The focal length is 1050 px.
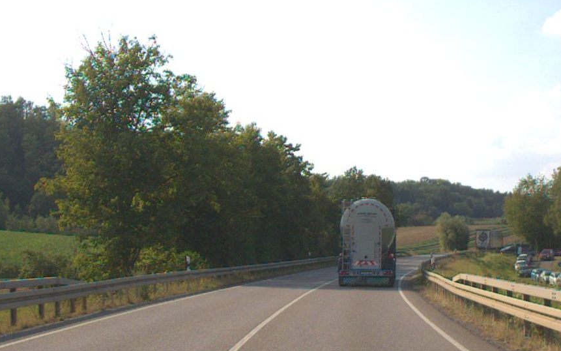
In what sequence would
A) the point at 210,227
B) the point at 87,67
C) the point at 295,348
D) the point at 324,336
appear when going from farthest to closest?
the point at 210,227 → the point at 87,67 → the point at 324,336 → the point at 295,348

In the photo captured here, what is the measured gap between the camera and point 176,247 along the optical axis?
61930 mm

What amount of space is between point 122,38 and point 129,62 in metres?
2.72

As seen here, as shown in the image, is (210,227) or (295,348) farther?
(210,227)

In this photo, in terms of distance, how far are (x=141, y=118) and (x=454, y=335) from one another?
39.2 m

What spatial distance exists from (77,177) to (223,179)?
7.65 meters

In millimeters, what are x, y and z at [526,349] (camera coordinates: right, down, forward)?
(3894, 2611, 16357)

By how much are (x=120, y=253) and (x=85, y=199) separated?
3426mm

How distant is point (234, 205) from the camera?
69.0 meters

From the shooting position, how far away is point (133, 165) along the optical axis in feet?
182

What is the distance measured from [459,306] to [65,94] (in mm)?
33179

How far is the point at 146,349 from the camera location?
1597 cm

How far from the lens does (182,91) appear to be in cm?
5882

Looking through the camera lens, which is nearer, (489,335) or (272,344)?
(272,344)

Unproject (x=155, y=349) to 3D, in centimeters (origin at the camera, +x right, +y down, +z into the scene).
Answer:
(-187, 247, 1566)

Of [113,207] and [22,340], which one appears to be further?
[113,207]

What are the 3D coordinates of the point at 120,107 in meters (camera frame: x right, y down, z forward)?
(-8.34, -3.34, 55.89)

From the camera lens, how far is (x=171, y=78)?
57.0m

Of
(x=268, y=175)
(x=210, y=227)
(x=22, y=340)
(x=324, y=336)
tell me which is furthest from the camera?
(x=268, y=175)

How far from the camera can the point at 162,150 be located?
54339 mm

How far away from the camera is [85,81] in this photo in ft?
185

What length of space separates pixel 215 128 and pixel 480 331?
47.8m

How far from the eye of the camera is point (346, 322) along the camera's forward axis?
22033 mm
